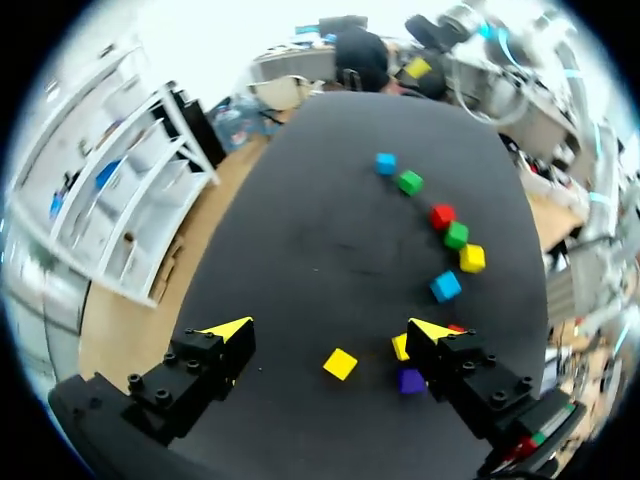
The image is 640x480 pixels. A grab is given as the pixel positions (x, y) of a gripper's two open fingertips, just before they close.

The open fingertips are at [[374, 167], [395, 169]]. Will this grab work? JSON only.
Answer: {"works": true}

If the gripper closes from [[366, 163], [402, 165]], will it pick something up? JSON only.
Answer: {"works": true}

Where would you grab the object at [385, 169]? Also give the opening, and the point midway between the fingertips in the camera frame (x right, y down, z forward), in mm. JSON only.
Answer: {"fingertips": [[372, 166], [398, 169]], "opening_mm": 54, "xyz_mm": [113, -156, 398]}

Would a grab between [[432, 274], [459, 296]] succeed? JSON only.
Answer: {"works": true}

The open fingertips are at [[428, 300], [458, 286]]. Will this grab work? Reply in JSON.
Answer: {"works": true}

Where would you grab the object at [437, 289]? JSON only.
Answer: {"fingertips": [[432, 311], [452, 269]]}

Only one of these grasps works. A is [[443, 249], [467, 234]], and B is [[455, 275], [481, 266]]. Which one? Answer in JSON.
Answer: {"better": "A", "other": "off_balance"}

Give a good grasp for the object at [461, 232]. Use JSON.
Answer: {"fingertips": [[441, 246], [467, 237]]}

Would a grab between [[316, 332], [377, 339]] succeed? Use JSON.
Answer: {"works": false, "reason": "misses"}

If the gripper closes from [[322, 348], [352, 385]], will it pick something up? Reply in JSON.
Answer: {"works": true}

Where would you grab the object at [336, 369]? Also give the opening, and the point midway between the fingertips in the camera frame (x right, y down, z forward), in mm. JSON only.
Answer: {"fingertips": [[325, 352], [357, 373]], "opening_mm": 51, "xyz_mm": [15, 155, 245]}

